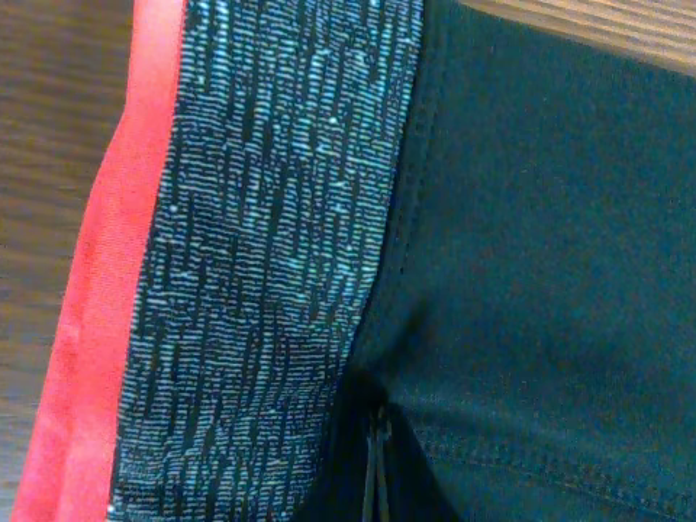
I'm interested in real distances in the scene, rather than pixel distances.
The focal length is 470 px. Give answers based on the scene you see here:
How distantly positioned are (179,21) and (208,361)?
0.068 m

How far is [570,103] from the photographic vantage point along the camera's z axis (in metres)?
0.104

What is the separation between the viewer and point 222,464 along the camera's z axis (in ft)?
0.326

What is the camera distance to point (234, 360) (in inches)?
3.85

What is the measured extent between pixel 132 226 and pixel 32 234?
0.083 ft

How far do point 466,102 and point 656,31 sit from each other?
0.052 meters

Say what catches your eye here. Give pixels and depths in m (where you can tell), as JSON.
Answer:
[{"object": "waistband", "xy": [264, 248], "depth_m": 0.098}, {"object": "red band", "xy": [99, 319]}]

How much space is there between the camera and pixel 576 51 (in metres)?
0.104

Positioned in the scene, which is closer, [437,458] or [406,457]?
[406,457]

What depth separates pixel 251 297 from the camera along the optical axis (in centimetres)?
9.8

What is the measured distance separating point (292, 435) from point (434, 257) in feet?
0.160

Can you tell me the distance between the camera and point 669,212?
10.5 centimetres

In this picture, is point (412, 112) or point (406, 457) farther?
point (412, 112)

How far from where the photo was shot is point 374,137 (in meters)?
0.101

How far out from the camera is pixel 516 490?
105mm

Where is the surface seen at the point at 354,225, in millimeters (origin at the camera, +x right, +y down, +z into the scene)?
(2, -8, 101)

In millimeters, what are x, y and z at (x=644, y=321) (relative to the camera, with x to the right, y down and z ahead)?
(69, 14, 104)

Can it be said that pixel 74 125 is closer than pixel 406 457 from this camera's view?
No
